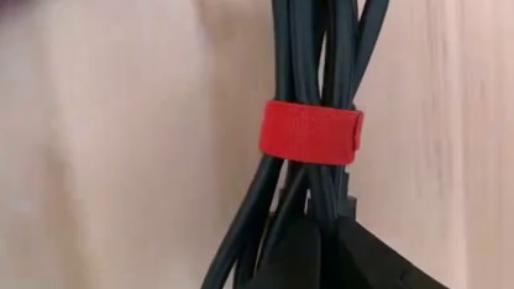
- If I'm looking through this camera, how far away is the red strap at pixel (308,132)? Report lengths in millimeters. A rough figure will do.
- Maybe 89 mm.
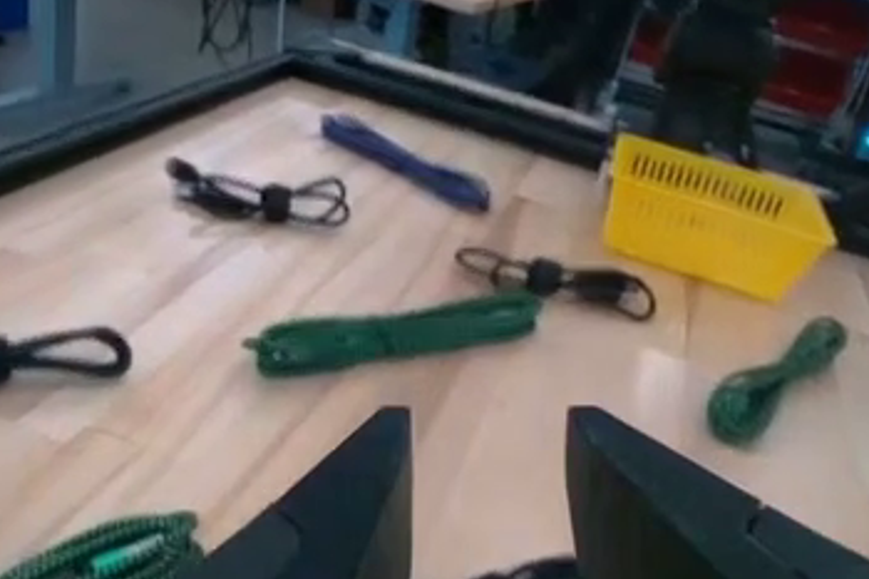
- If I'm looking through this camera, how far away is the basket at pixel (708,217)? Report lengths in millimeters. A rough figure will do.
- Maybe 534 mm.
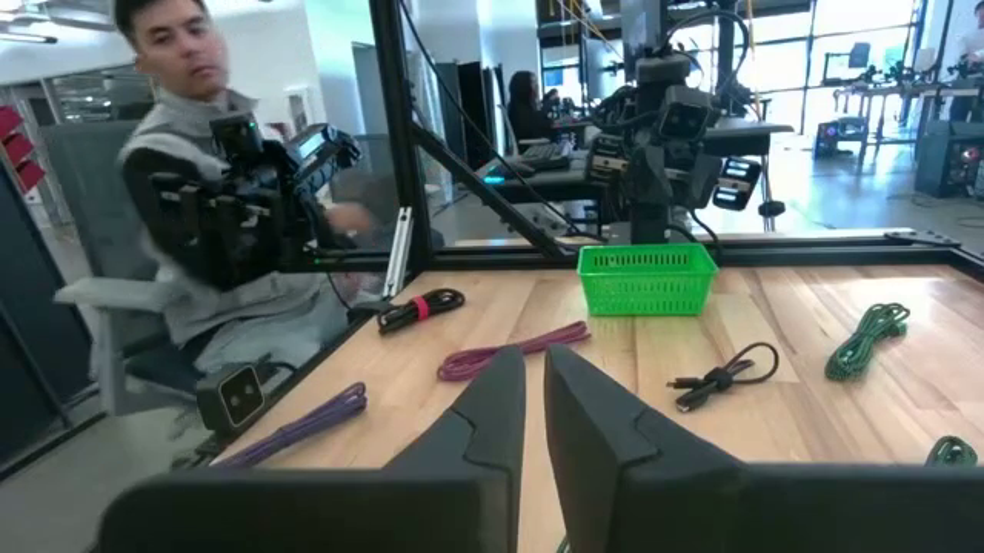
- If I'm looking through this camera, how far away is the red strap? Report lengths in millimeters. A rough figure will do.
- Maybe 630 mm.
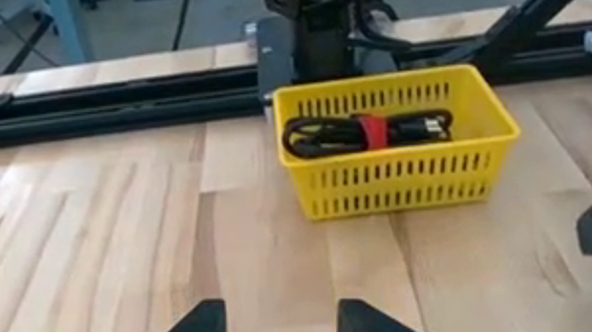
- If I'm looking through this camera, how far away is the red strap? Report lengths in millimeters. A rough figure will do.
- Maybe 433 mm.
